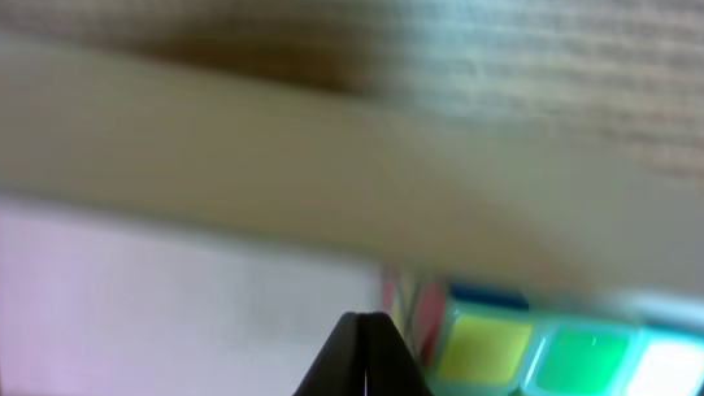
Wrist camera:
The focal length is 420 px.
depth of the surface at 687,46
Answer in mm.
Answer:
116 mm from the camera.
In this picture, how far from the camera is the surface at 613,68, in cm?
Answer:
11.9 cm from the camera.
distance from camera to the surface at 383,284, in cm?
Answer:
Around 14.4 cm.
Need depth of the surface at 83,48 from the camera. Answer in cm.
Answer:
Somewhere near 12.0 cm.
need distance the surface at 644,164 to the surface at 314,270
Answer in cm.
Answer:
Estimated: 11.0 cm.
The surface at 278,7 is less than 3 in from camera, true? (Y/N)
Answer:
N
